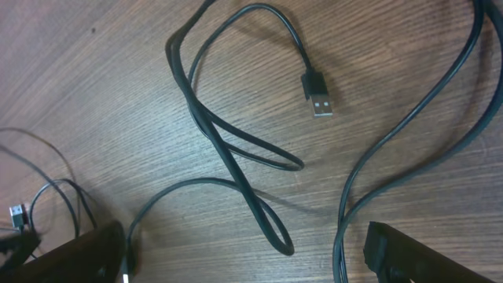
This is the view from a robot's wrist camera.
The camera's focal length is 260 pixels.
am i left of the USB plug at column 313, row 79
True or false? True.
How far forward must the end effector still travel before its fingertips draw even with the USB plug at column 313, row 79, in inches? The USB plug at column 313, row 79 is 3.5in ahead.
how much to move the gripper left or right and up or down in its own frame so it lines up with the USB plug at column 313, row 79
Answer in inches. Go 1.6in right and 1.6in up.
